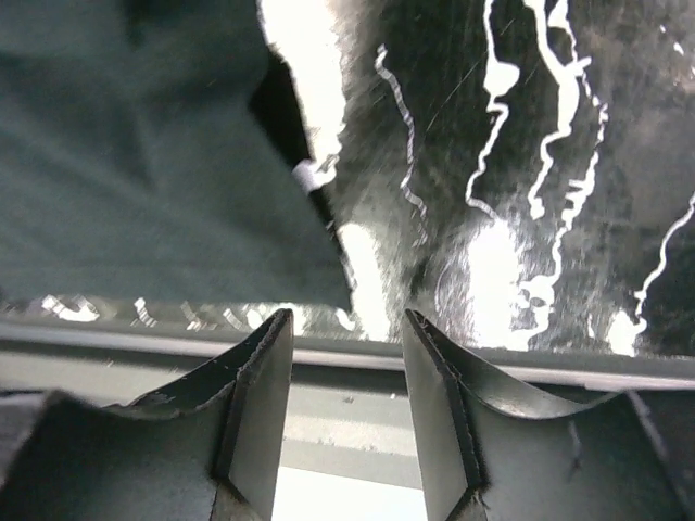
How far are the pincers' tips from the black t-shirt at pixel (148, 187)? In millimetres, please. -> 81 mm
